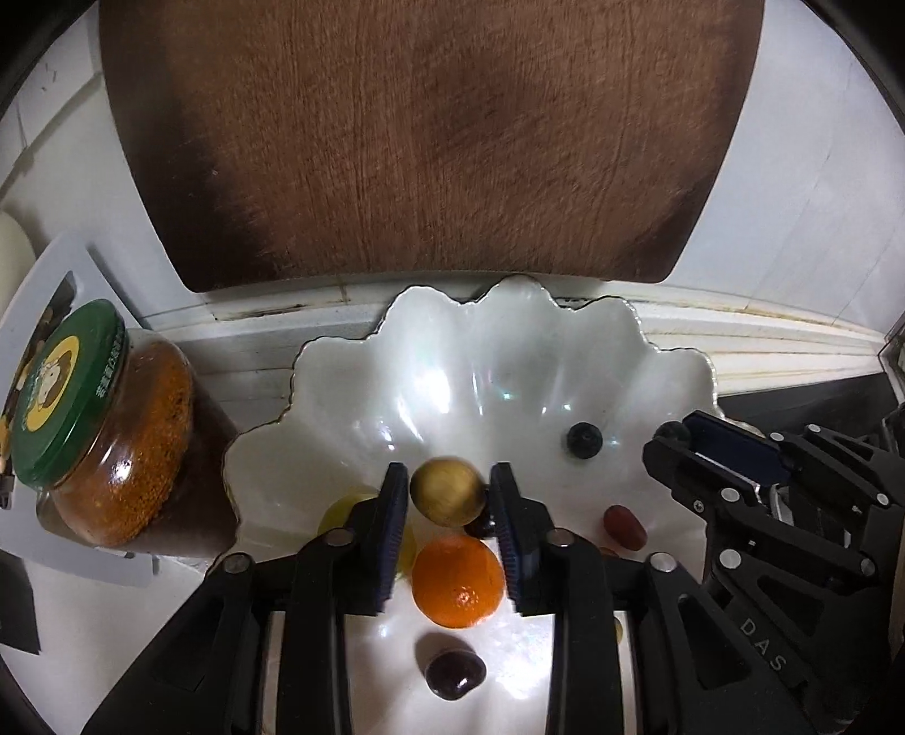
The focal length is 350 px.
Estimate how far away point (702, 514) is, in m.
0.090
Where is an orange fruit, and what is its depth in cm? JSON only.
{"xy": [457, 575], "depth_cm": 13.1}
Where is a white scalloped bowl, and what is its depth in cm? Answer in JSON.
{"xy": [485, 381], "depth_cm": 21.3}
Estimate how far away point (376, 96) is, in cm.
8.8
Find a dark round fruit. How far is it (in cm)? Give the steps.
Location: (582, 440)
Endpoints: (576, 457), (592, 424)
Size in the image = √((592 - 576)² + (457 - 424)²) = 37 px
True size ≈ 2.2 cm
Depth = focal length × true size / size in the image = 350 × 2.2 / 37 = 20.8 cm
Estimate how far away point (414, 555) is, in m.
0.154
